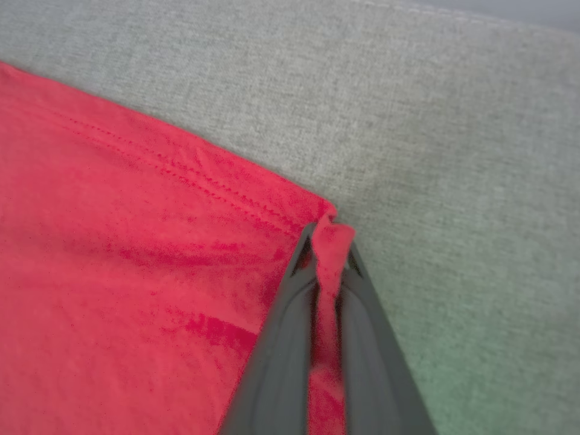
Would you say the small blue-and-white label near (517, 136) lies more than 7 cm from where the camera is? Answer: Not in the image
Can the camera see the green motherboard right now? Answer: Nope
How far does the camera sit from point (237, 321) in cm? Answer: 10.1 cm
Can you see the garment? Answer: Yep
